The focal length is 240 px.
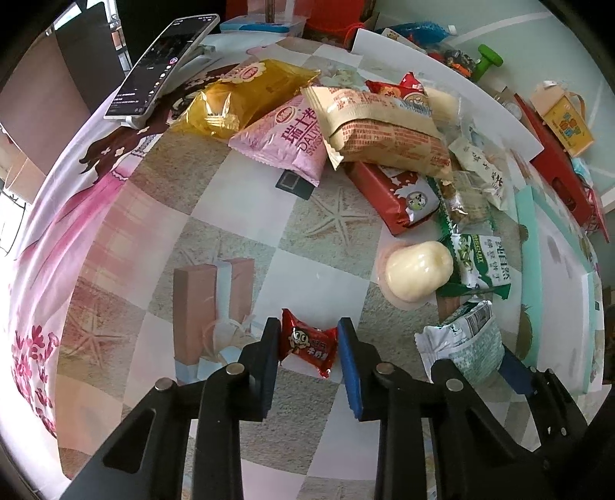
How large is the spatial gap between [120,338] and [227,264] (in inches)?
3.42

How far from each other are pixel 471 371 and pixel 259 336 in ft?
0.441

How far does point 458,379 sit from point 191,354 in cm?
13.3

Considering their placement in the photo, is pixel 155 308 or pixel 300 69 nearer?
pixel 155 308

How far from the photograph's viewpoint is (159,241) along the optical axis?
12.9 cm

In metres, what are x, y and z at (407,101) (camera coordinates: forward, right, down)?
(0.112, 0.063, -0.102)

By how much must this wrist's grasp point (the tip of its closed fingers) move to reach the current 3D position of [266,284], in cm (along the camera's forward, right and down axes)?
(0.7, -2.3, -2.4)

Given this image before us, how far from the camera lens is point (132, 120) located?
0.483ft

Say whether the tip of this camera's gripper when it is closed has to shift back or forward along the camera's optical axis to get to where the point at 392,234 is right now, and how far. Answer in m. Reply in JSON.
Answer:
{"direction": "forward", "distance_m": 0.025}

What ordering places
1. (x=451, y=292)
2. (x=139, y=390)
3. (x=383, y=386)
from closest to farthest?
(x=383, y=386)
(x=139, y=390)
(x=451, y=292)

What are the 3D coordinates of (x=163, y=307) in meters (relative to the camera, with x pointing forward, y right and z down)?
(0.122, -0.086, 0.026)

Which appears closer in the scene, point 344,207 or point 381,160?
point 381,160

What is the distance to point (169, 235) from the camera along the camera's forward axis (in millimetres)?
132

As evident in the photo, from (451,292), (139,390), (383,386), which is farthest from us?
(451,292)

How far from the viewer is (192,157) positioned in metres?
0.146

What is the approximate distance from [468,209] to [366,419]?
0.544ft

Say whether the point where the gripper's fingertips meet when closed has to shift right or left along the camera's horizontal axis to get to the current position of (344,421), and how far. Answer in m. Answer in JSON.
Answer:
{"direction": "right", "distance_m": 0.023}

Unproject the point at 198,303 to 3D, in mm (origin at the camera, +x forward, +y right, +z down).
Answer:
(128, -63, 23)

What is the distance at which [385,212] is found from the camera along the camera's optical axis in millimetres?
150

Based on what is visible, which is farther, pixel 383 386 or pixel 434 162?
pixel 434 162

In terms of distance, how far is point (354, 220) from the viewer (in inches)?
6.17

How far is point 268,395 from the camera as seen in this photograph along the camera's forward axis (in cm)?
7.2

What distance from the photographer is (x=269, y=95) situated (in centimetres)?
13.2

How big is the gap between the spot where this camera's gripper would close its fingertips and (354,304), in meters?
0.033

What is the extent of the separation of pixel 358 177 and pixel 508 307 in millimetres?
184

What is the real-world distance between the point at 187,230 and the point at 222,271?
36mm

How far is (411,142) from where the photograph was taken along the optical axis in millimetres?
112
